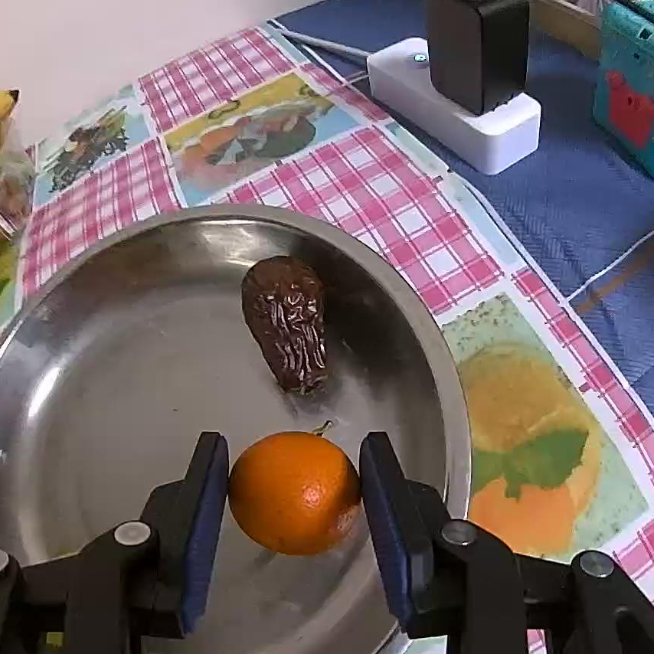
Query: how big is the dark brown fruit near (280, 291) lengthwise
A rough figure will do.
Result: 55 mm
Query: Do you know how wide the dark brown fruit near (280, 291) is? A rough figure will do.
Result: 31 mm
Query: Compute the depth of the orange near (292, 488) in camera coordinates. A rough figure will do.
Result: 113 mm
